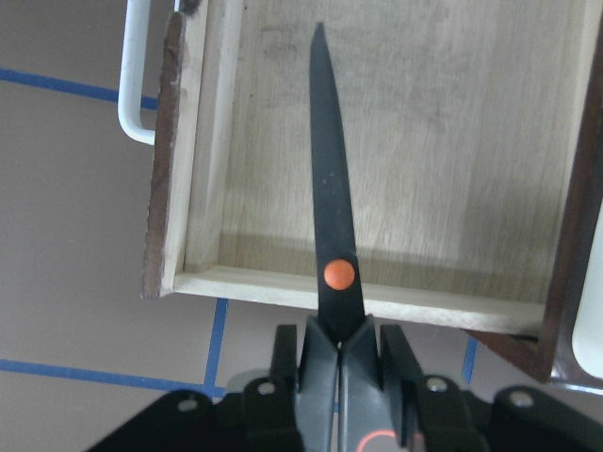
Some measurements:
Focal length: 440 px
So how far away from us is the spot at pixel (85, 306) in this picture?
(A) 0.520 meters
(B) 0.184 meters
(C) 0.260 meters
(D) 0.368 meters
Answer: (D) 0.368 meters
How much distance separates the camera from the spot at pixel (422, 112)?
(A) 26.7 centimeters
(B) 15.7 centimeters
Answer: (A) 26.7 centimeters
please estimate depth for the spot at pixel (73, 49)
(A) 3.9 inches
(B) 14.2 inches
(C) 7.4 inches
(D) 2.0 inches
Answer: (B) 14.2 inches
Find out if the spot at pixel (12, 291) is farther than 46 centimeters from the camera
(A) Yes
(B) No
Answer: (B) No
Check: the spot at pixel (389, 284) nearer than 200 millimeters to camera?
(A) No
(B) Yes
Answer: (A) No
